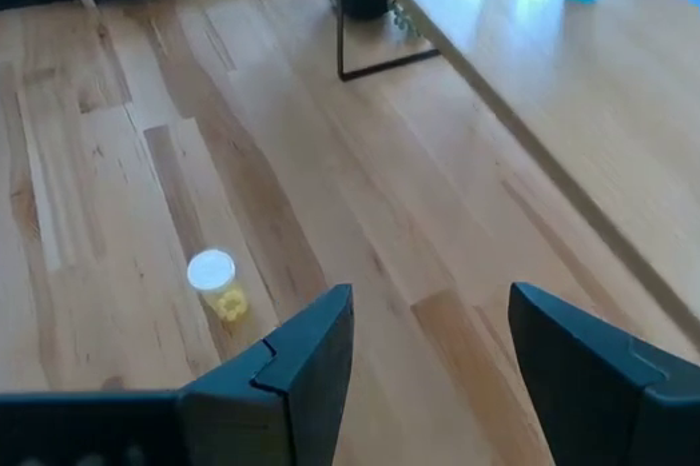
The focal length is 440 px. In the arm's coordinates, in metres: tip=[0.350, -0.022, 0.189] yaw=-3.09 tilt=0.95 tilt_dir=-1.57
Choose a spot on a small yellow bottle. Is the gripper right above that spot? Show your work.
Small yellow bottle: at (218, 283)
Where the gripper would land: (392, 428)
Offset right in the image ≈ -0.106 m
Offset up in the image ≈ 0.066 m
Image right, in the arm's axes = (cos(yaw), sin(yaw)) = (cos(-3.09), sin(-3.09)) = (-0.999, -0.052)
Image up, in the arm's axes = (-sin(yaw), cos(yaw)) = (0.052, -0.999)
Move = offset right × image right + offset up × image up = -0.106 × (-0.999, -0.052) + 0.066 × (0.052, -0.999) = (0.109, -0.060) m
Goal = tip + move = (0.350, -0.022) + (0.109, -0.060) = (0.459, -0.082) m
Distance to move = √(0.109² + (-0.060)²) = 0.124 m
Lined up (within 0.02 m)? 0.124 ≥ 0.02, so no
